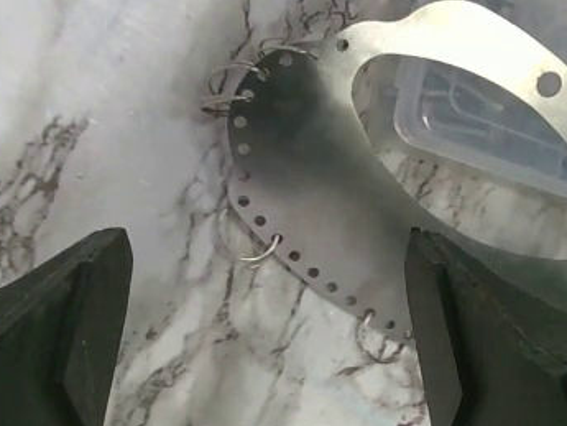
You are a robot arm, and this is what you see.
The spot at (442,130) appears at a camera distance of 222 millimetres.
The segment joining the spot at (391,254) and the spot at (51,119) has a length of 134 millimetres.
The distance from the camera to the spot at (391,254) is 252 millimetres.
